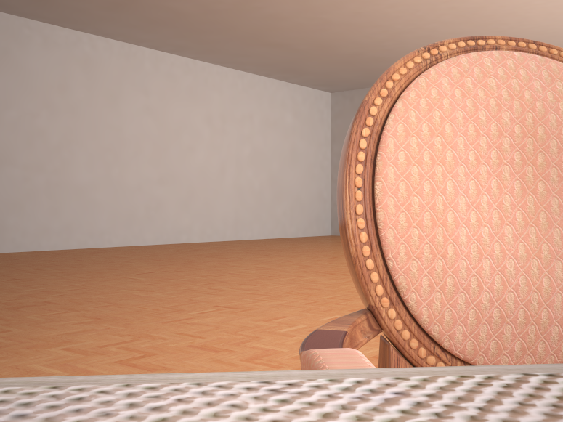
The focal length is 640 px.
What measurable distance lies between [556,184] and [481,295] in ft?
0.49

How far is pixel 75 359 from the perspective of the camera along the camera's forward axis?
312 cm

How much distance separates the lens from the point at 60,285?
6188 mm

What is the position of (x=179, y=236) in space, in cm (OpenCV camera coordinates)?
(-218, 54, 1374)

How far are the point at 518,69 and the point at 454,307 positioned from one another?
0.28 meters

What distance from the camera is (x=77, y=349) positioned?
3336 mm

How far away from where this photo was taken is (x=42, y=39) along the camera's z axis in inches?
445

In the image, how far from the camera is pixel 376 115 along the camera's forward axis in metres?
0.69

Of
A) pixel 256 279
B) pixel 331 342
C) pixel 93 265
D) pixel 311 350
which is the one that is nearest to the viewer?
pixel 311 350

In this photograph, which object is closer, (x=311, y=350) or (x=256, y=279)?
(x=311, y=350)

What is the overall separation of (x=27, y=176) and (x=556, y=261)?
37.5ft

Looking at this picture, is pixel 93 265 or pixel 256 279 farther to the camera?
pixel 93 265

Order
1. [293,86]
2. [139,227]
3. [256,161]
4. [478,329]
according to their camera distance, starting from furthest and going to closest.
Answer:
[293,86] → [256,161] → [139,227] → [478,329]

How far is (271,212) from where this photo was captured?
16.1 meters

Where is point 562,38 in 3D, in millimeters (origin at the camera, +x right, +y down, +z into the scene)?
(5387, -3298, 12310)

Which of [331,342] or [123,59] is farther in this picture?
[123,59]

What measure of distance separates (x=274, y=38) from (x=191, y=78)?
2521 millimetres

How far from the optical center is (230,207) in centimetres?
1495

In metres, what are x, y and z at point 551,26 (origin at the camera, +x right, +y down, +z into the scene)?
(4.83, -3.30, 11.48)

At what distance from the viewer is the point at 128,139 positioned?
1272cm

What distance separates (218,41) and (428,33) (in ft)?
13.2

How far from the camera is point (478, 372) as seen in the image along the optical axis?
0.19m

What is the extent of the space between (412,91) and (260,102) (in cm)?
1529
